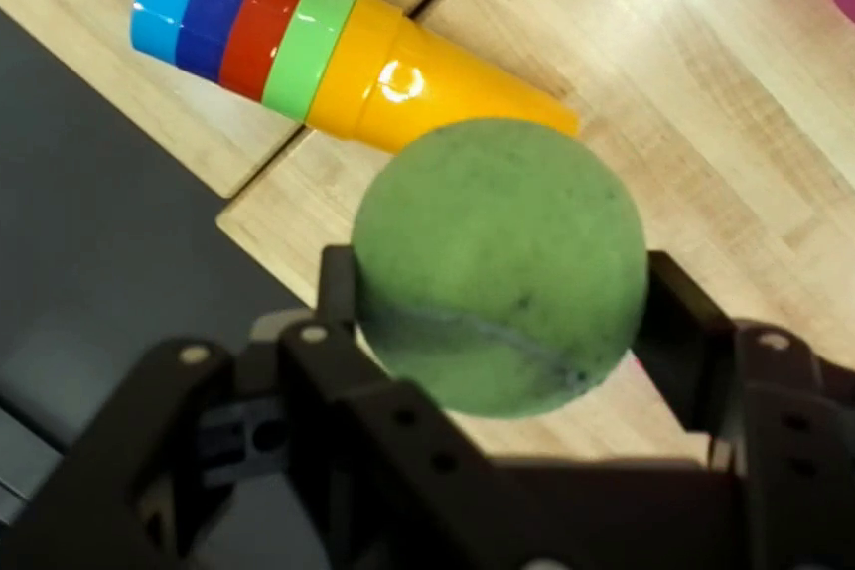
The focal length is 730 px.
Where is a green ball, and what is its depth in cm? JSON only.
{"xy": [500, 255], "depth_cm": 14.2}
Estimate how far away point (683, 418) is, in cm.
13.7
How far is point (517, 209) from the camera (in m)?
0.14
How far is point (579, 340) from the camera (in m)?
0.14
